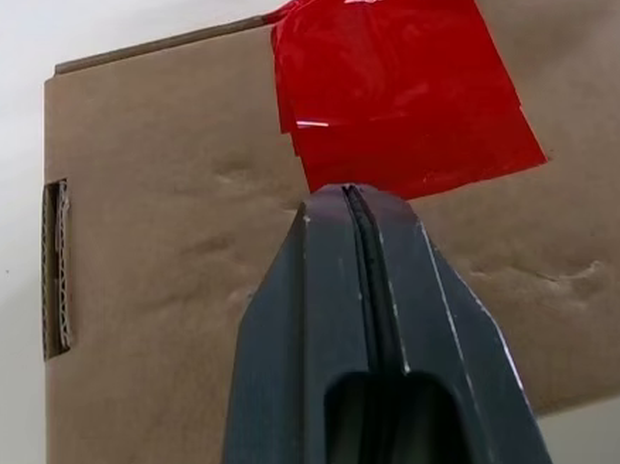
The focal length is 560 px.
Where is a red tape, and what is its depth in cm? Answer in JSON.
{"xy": [402, 84], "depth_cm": 12.6}
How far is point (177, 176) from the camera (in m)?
0.12
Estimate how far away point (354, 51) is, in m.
0.13
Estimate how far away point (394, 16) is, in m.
0.14
